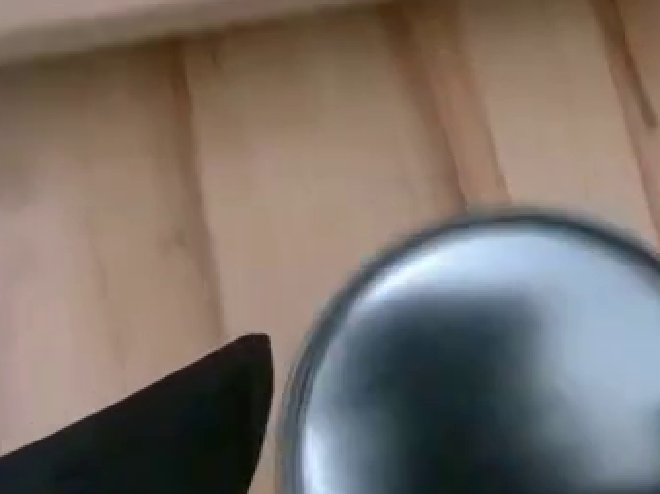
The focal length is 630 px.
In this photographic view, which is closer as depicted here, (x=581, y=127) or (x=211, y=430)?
(x=211, y=430)

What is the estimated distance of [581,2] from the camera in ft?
0.67

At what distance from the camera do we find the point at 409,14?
212 millimetres

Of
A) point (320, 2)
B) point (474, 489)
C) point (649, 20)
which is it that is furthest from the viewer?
point (649, 20)

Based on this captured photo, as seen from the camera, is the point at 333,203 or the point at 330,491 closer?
the point at 330,491

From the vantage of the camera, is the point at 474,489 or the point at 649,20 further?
the point at 649,20

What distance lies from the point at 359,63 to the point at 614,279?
14.8 cm

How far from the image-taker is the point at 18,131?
22.2 centimetres

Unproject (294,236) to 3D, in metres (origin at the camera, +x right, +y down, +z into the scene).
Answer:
(-0.010, -0.003, 0.200)

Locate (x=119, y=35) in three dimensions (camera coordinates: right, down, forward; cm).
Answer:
(-5.5, -5.7, 18.2)

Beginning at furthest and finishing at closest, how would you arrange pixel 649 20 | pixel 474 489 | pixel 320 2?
pixel 649 20 → pixel 320 2 → pixel 474 489

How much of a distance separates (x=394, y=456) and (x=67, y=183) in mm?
168

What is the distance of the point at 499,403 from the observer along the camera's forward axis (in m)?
0.08

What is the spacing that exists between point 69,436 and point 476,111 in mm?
161

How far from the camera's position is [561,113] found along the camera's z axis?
0.20 meters

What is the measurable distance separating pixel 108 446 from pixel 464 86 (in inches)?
6.53

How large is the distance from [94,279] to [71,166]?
3.8 centimetres

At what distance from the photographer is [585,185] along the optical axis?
0.19 meters

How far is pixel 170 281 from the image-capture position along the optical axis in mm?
203

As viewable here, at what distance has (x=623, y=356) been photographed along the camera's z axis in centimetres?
7.9

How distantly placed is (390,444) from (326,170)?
0.13m

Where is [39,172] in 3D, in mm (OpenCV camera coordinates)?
(-90, -24, 218)

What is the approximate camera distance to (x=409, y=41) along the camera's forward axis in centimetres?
21.0
